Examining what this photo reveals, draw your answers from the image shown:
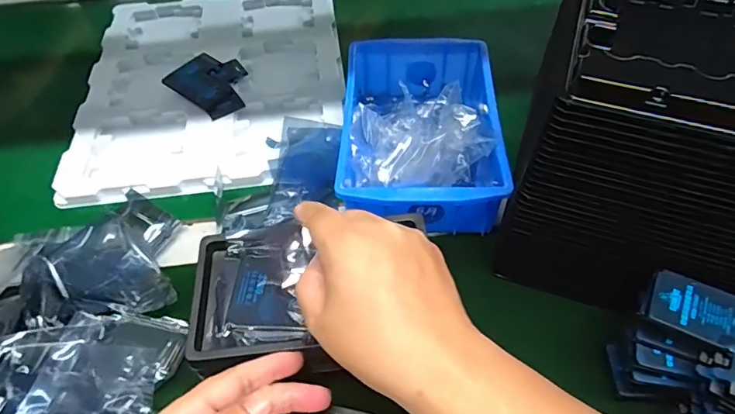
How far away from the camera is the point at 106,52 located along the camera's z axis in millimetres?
572

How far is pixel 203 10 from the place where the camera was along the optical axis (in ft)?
2.035

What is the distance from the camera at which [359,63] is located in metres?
0.485

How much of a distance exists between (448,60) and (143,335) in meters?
0.371

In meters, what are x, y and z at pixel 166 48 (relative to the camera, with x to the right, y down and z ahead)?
(-0.241, -0.190, 0.574)

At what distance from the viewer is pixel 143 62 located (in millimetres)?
568

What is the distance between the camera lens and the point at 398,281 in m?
0.226

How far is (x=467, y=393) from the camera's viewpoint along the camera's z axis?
21.1 cm

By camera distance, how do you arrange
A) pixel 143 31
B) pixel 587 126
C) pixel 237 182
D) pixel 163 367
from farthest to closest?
pixel 143 31 → pixel 237 182 → pixel 163 367 → pixel 587 126

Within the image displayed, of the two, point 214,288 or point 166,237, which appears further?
point 166,237

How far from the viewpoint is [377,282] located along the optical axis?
22.4cm

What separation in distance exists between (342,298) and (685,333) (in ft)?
0.689

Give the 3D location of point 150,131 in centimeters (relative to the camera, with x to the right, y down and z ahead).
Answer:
(-22.5, -7.8, 49.7)

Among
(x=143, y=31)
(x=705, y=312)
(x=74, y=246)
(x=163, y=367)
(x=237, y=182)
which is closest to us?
(x=705, y=312)

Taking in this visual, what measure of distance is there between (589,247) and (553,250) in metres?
0.024

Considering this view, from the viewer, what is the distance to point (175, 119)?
50.0cm

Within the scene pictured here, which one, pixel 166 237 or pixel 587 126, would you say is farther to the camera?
pixel 166 237

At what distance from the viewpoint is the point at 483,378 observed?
215 millimetres

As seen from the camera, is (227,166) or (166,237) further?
(227,166)

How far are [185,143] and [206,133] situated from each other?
0.022 metres

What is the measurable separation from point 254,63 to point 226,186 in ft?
0.621

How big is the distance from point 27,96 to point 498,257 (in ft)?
3.891

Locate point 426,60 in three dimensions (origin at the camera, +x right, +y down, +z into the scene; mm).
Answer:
(59, -148, 487)
